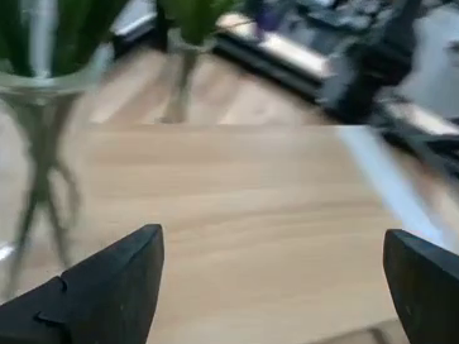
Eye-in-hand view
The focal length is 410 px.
<question>Which direction and how far sideways to align the fingertips with the board seen at (240, 225) in centimetres?</question>
<answer>1.2 centimeters left</answer>
<question>depth from camera for the board seen at (240, 225)
(1) 15.9 centimeters (2) 29.6 centimeters (3) 55.3 centimeters</question>
<answer>2</answer>
